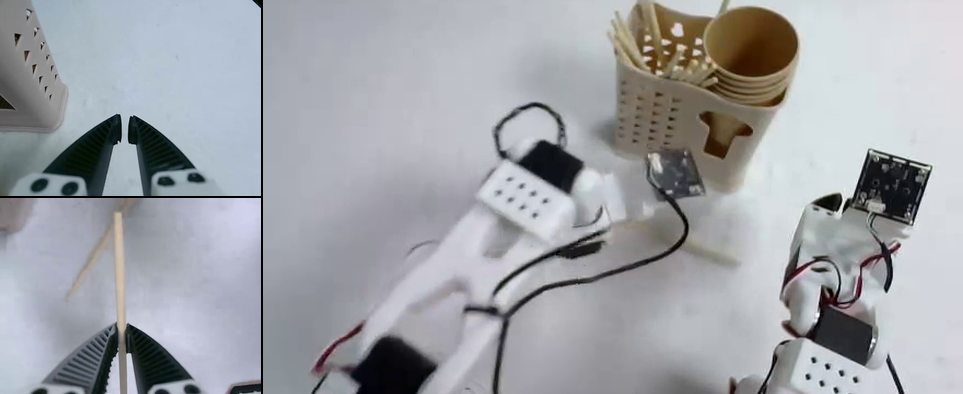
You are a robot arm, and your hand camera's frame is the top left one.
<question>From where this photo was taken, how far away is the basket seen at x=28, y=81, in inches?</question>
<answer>5.9 inches</answer>
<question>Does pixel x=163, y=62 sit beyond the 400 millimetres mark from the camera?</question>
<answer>no</answer>
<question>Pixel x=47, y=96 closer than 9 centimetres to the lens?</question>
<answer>no</answer>
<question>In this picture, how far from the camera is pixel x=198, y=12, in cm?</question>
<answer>36.0 centimetres</answer>
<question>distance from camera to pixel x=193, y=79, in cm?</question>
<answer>27.8 centimetres</answer>
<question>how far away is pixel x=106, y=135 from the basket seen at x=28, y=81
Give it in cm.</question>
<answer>8.5 centimetres</answer>
